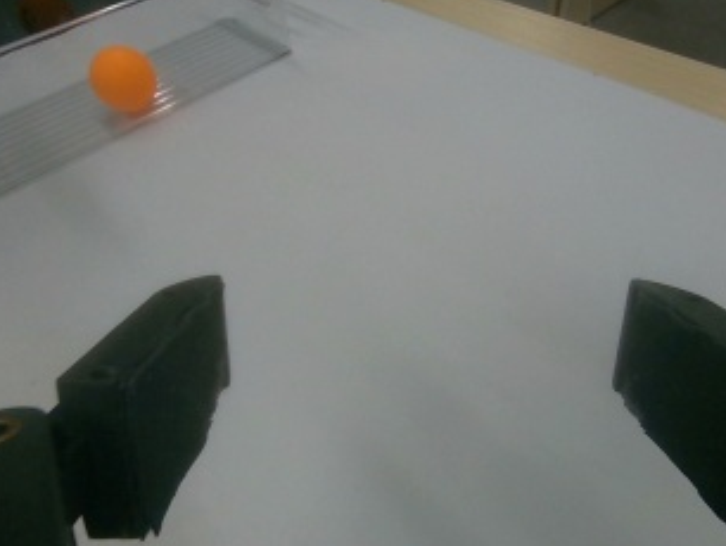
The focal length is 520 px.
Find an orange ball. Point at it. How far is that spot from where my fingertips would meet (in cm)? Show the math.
Where the fingertips would meet: at (414, 298), depth ~ 11.2 cm
Orange ball: at (122, 72), depth ~ 31.9 cm
Ahead = object depth - fingertip depth = 31.9 - 11.2 = 20.7 cm
Right of the fingertips ~ -16.5 cm
Down from the fingertips ~ -12.8 cm
Distance = sqrt(ahead**2 + right**2 + down**2) = sqrt(20.7**2 + (-16.5)**2 + (-12.8)**2) = 29.4 cm
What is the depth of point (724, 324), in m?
0.076
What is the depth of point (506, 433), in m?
0.192
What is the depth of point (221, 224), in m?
0.276
